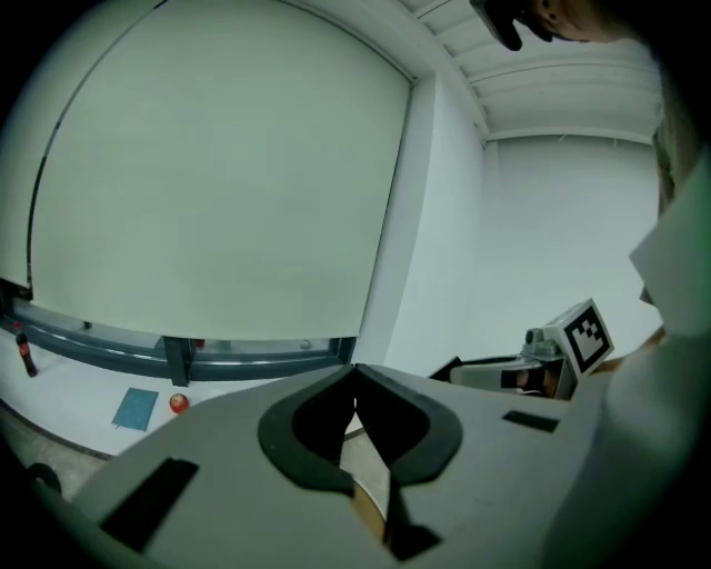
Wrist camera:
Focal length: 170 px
1. For the log: distance between the spot at (461, 150) and the spot at (220, 387)?
A: 4.103 metres
B: 2.039 metres
C: 16.612 metres
D: 8.256 metres
B
2. Estimate the camera's range to the spot at (461, 150).
A: 0.907 metres
B: 1.612 metres
C: 0.510 metres
A
3. Am I right that the spot at (212, 371) is closer to the camera than the spot at (268, 377), or not?
A: Yes
B: No
A
4. How distant is the spot at (439, 273) from the spot at (352, 346)?
A: 3.766 metres
B: 1.211 metres
C: 0.686 metres
D: 2.135 metres
C
5. How far back from the lens is the spot at (220, 387)?
A: 1.249 metres
B: 2.674 metres
C: 5.726 metres
D: 0.583 metres
D
6. How much farther off is the spot at (352, 346) than the spot at (368, 252)?
A: 0.148 metres
B: 0.593 metres
C: 0.297 metres
A
7. Based on this photo, what's the distance between the spot at (212, 371) and the spot at (268, 377)?
A: 0.419 metres
B: 0.286 metres
C: 0.616 metres
D: 0.195 metres
B
